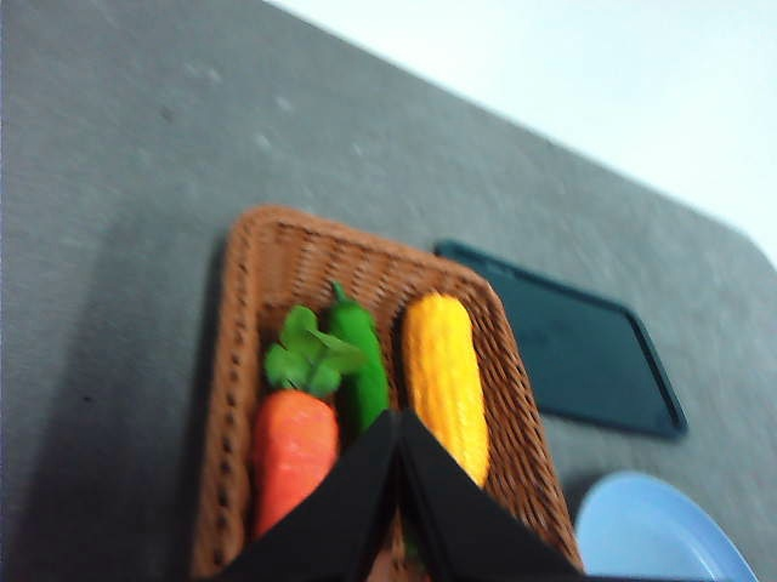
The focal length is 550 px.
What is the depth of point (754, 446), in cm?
60.2
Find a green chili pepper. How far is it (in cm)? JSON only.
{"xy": [362, 394], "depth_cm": 31.3}
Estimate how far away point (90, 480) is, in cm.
25.7
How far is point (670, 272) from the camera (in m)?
0.783
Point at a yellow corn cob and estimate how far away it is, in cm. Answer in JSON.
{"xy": [438, 352], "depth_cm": 34.6}
